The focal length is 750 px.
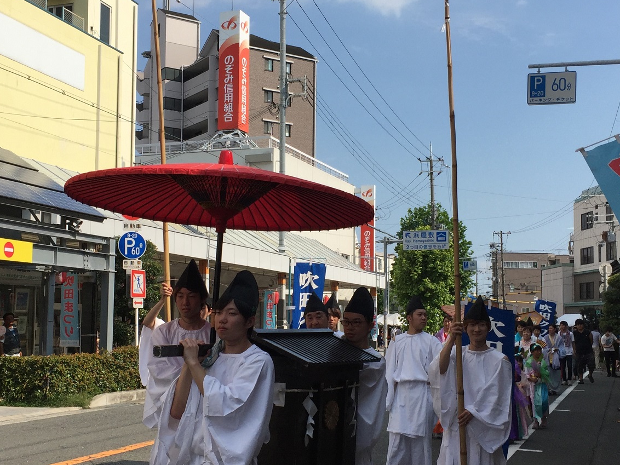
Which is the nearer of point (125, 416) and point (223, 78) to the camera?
point (125, 416)

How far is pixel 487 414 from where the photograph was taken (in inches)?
212

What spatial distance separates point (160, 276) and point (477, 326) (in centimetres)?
1769

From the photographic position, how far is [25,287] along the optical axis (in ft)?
74.1

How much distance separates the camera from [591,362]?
878 inches

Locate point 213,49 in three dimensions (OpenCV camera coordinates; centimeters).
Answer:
(-737, -1396, 5779)

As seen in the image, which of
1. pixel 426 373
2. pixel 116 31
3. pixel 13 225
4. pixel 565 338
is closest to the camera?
pixel 426 373

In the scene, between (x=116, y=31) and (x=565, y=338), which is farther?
(x=116, y=31)

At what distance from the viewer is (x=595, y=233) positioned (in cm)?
6135

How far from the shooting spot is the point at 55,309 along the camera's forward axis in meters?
23.6

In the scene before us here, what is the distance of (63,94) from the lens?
24.5 meters

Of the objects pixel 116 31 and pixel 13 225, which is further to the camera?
pixel 116 31

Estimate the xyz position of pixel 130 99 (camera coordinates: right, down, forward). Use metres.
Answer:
(-6.58, -4.87, 27.71)

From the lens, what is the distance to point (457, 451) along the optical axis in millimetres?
5386

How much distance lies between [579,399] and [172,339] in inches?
560

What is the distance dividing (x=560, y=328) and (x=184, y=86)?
42929mm

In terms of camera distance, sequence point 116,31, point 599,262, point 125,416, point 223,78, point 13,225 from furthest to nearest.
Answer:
point 599,262
point 223,78
point 116,31
point 13,225
point 125,416

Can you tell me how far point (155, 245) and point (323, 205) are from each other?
1738 cm

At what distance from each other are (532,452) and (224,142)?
126 ft

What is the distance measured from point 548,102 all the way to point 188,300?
10534mm

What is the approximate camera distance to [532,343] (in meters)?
15.5

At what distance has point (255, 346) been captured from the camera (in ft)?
12.6

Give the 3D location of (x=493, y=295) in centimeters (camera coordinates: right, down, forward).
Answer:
(1265, 436, 5153)
